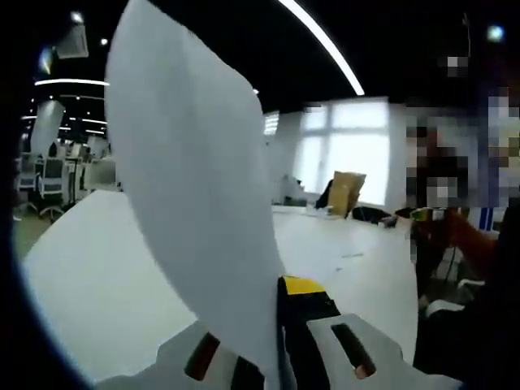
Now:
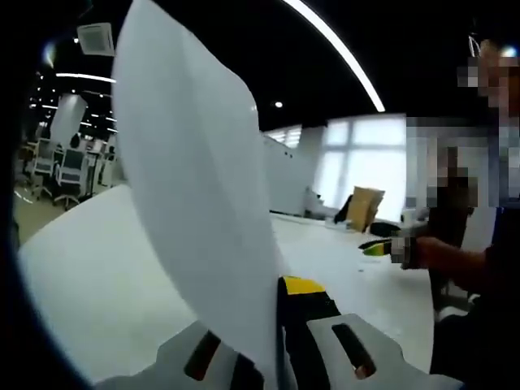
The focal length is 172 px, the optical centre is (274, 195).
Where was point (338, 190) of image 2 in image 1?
[318, 175]
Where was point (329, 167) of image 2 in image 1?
[308, 152]
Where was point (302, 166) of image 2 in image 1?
[280, 153]
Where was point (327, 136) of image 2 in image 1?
[305, 121]
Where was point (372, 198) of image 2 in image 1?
[353, 182]
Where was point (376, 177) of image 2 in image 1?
[357, 160]
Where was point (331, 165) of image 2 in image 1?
[310, 150]
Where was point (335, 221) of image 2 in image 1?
[317, 207]
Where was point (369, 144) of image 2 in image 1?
[349, 127]
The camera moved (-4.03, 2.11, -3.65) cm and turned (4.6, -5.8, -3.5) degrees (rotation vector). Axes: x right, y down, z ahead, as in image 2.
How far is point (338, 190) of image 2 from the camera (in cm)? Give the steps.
In image 1: (318, 175)
Lens distortion: small
With the camera's turn undone = (318, 175) rotated by (-4.6, 5.8, 3.5) degrees = (338, 192)
Shift in y = 192 − 190 = 2 px, too small to triangulate
Depth by eye ≈ 278.1 cm
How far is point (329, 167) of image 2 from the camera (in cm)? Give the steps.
In image 1: (308, 152)
Lens distortion: small
With the camera's turn undone = (308, 152) rotated by (-4.6, 5.8, 3.5) degrees = (328, 168)
Shift in x = 328 − 329 = -1 px, too small to triangulate
Depth by eye ≈ 300.4 cm
